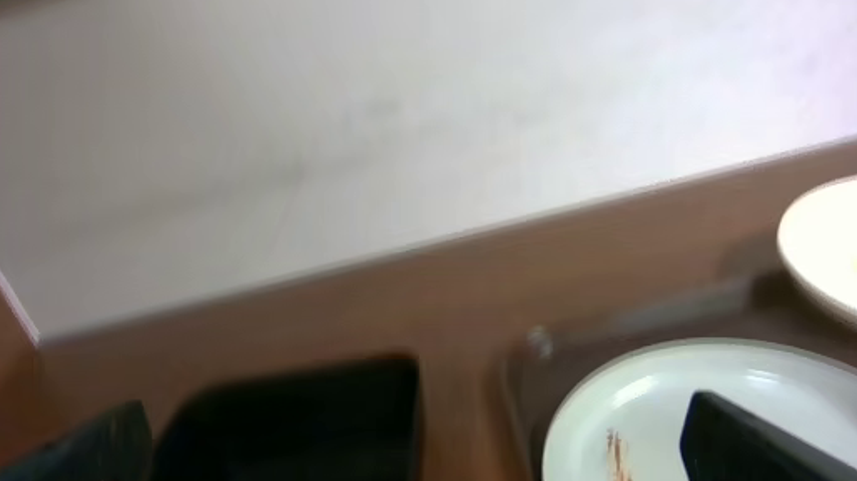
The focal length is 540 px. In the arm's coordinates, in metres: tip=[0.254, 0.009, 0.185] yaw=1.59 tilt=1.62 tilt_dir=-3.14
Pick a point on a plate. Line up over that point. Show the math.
Plate: pixel (822, 399)
Where the gripper would land: below the picture
Error right in the picture ≈ 0.183 m
Error up in the picture ≈ 0.164 m
Picture right, in the arm's axes = (cos(yaw), sin(yaw)) = (cos(1.59), sin(1.59)) = (-0.019, 1.000)
Picture up, in the arm's axes = (-sin(yaw), cos(yaw)) = (-1.000, -0.019)
Move = error right × picture right + error up × picture up = 0.183 × (-0.019, 1.000) + 0.164 × (-1.000, -0.019) = (-0.167, 0.180) m
Target = tip + move = (0.254, 0.009) + (-0.167, 0.180) = (0.087, 0.189) m
Distance to move = √((-0.167)² + 0.180²) = 0.246 m
Lined up to begin with (within 0.02 m)? 0.246 ≥ 0.02, so no
